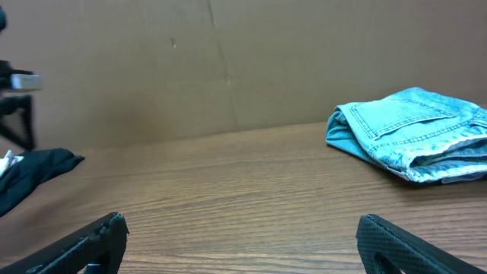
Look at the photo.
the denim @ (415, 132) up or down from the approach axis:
Down.
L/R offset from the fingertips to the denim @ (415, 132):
Right 26.6 centimeters.
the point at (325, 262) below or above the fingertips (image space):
Below.
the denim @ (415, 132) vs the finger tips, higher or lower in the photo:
Higher.
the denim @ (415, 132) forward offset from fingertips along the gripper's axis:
27.6 centimeters.
